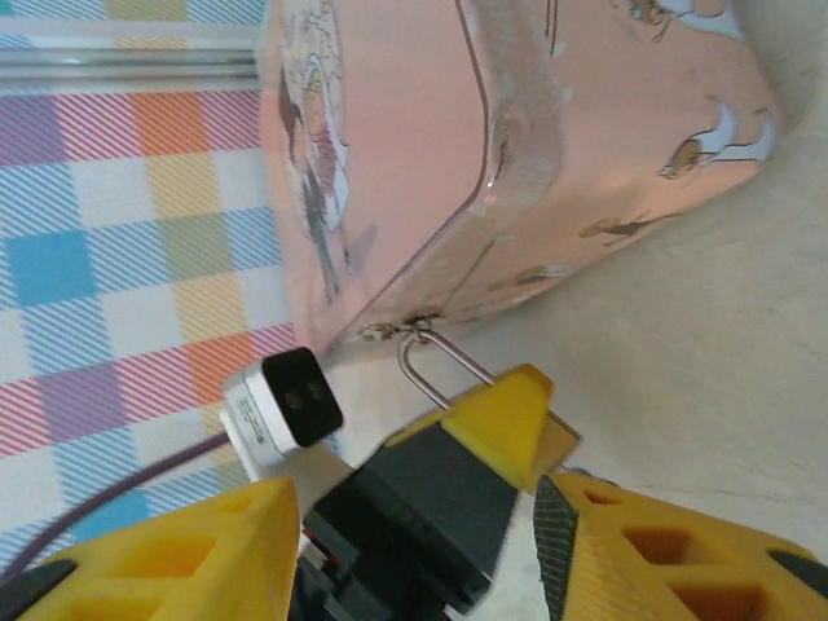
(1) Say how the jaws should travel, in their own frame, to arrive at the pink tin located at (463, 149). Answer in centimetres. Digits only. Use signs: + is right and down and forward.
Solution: [+1.1, -5.4, +5.4]
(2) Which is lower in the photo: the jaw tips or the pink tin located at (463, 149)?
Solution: The jaw tips
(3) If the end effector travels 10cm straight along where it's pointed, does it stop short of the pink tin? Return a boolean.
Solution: False
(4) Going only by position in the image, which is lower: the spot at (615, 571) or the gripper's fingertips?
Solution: The spot at (615, 571)
